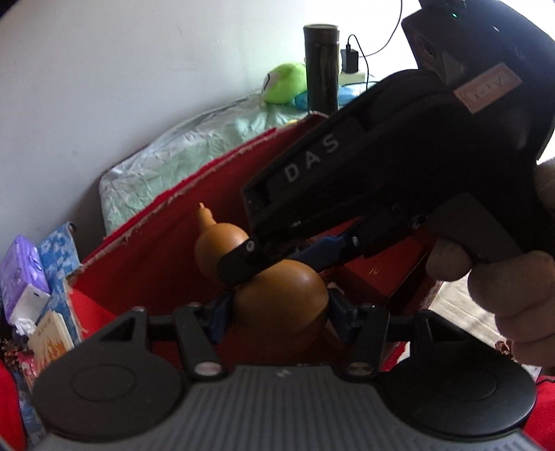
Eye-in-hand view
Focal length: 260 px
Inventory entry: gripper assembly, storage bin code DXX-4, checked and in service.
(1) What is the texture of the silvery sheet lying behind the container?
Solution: Shiny and crinkled
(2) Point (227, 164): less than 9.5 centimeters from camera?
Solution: No
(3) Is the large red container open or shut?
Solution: Open
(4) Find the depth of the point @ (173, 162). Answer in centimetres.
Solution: 43.3 centimeters
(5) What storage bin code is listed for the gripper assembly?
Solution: The storage bin code is DXX-4.
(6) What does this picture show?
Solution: A black gripper holds a smooth orange-brown rounded object over an open red box, with assorted items and a pale wall behind.
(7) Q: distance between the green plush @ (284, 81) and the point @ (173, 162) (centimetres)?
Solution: 27.1 centimeters
